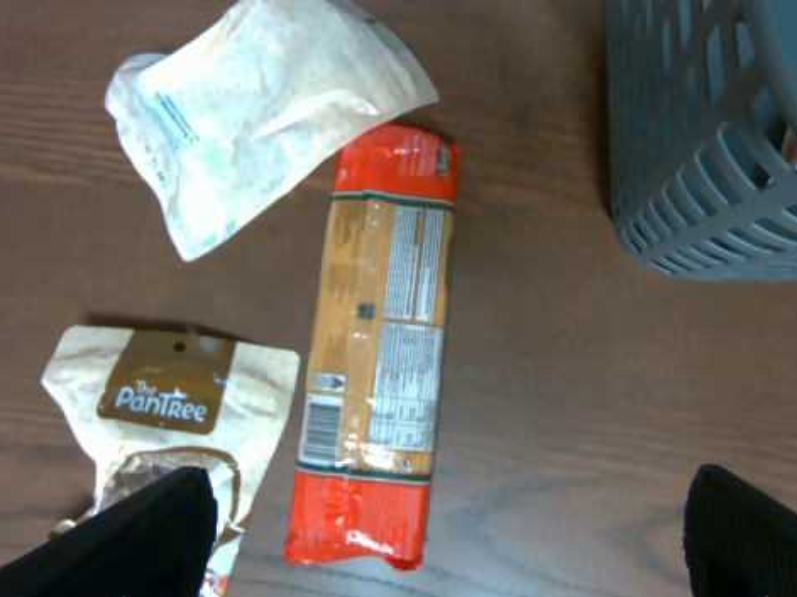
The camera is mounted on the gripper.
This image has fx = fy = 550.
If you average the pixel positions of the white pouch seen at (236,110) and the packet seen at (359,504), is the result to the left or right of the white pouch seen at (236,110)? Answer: right
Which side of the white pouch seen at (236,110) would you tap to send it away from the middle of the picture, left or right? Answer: right
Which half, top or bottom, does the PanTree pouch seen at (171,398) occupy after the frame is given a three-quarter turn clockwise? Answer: bottom
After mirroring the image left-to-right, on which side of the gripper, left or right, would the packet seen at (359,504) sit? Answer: right
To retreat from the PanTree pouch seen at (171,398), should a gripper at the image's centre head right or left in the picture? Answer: right
